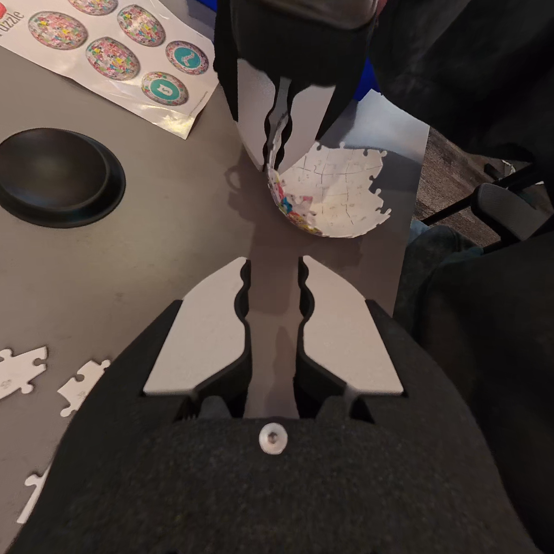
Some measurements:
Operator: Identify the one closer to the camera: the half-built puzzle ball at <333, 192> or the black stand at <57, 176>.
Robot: The black stand.
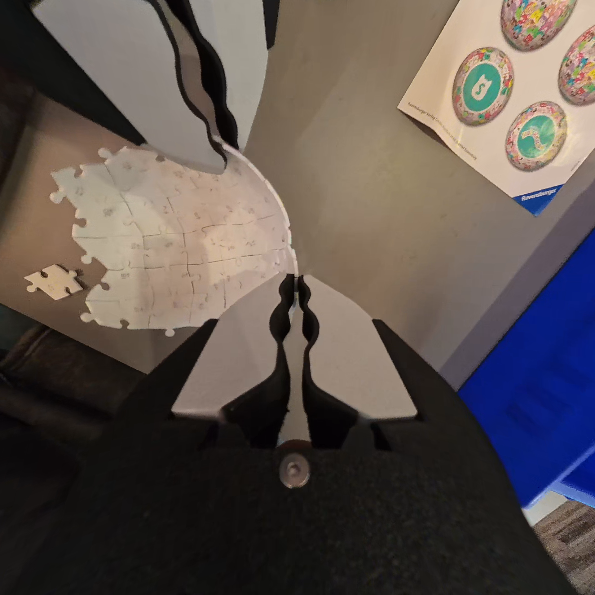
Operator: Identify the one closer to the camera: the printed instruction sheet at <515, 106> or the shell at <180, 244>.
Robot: The shell.
